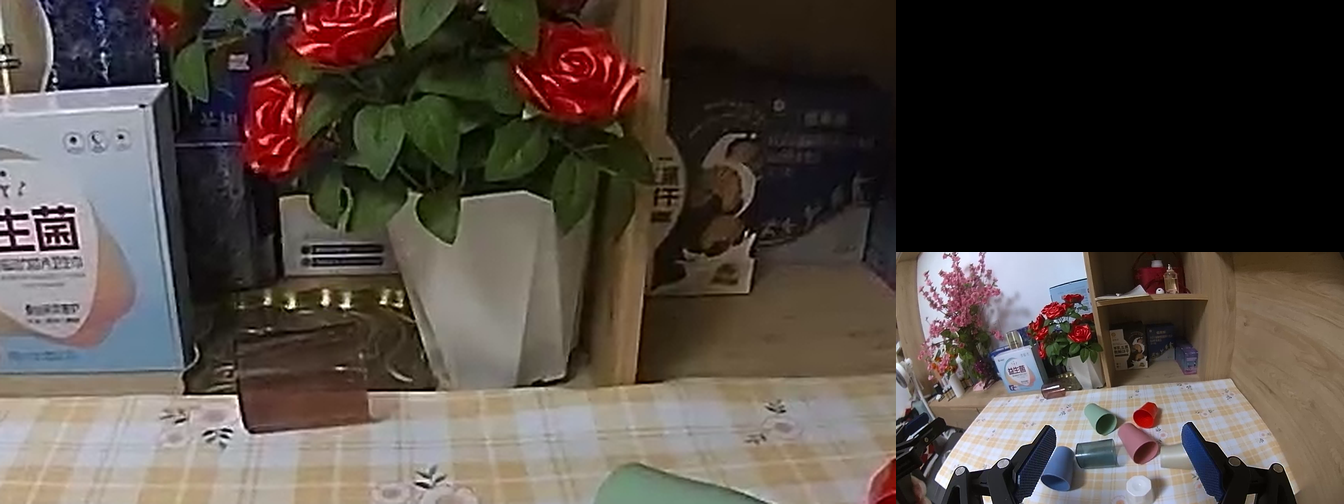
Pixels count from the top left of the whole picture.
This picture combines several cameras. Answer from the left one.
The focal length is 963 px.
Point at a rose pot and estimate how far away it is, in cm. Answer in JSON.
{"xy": [493, 283], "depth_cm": 69.7}
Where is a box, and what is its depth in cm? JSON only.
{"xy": [28, 240], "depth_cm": 72.1}
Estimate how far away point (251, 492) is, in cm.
60.0
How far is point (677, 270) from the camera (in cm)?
92.3
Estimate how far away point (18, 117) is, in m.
0.684
